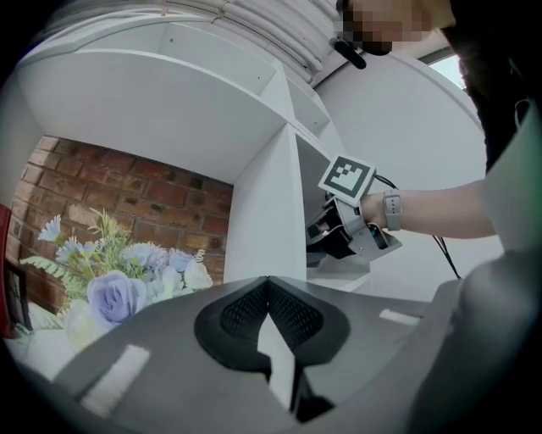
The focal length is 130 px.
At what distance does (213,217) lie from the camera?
378mm

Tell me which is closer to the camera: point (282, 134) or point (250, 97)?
point (250, 97)

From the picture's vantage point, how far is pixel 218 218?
38.7cm

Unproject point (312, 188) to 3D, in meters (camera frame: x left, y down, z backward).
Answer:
(-0.119, -0.077, -0.351)

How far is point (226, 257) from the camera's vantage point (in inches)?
10.95

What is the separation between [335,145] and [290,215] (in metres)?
0.444

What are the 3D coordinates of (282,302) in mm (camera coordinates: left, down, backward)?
(-9, 64, -84)

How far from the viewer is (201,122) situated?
0.572ft

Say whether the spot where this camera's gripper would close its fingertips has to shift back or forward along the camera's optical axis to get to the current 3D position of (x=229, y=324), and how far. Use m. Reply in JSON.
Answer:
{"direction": "back", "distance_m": 0.053}

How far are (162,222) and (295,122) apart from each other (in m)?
0.393

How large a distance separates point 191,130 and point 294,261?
26.9cm

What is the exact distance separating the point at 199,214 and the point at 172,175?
148mm

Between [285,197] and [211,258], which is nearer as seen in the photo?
[285,197]

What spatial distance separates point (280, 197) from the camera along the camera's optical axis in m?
0.156

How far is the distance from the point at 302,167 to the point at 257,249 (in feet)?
0.654

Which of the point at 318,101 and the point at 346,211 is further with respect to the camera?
the point at 318,101

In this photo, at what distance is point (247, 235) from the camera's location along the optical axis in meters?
0.211

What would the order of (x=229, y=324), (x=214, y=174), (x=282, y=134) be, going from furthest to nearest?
(x=214, y=174) → (x=282, y=134) → (x=229, y=324)

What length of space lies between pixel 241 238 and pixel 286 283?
0.151 metres

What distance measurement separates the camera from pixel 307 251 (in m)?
0.211

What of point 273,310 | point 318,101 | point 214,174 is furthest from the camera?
point 318,101

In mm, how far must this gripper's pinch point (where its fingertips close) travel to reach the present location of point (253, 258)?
77

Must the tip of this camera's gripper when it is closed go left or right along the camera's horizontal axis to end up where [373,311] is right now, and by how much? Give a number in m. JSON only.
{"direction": "right", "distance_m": 0.043}

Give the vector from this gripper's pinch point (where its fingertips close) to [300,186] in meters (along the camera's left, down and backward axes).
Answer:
(-0.028, -0.089, -0.039)

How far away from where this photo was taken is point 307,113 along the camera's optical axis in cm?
42.4

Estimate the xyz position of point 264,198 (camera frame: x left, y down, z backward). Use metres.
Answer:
(0.008, -0.025, -0.188)

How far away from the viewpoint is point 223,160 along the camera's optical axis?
272 mm
